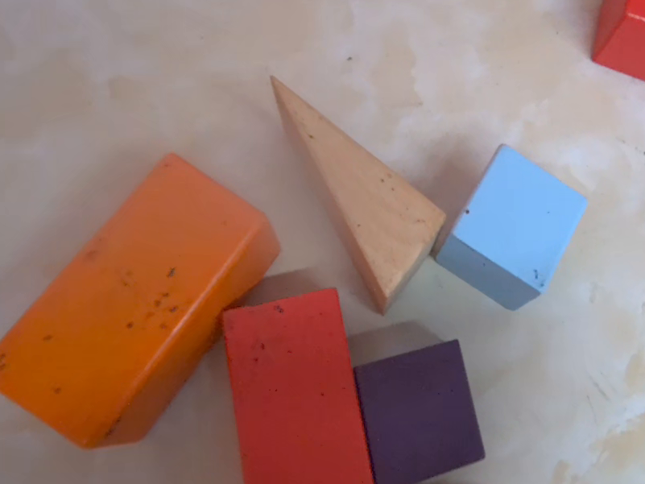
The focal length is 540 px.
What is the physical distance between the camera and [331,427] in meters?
0.143

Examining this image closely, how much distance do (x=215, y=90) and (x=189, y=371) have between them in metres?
0.081

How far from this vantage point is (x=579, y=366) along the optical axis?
155 mm

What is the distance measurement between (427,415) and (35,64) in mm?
151

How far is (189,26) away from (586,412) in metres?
0.170

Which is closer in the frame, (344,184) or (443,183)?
(344,184)

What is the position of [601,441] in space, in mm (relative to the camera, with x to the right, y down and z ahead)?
(83, 57, 149)

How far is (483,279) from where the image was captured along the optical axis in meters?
0.152

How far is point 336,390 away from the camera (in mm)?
145

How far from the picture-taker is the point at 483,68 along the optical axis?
7.20 inches

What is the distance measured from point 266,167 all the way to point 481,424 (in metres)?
0.098

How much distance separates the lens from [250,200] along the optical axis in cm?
17.7

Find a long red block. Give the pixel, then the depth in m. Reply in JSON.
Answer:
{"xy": [299, 431], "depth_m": 0.143}

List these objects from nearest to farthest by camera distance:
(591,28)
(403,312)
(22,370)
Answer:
1. (22,370)
2. (403,312)
3. (591,28)

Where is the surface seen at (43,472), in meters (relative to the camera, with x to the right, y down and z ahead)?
(-0.064, 0.053, 0.162)

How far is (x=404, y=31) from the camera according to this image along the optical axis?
7.42 inches

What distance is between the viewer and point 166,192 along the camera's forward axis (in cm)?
14.7

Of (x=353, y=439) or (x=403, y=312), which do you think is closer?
(x=353, y=439)
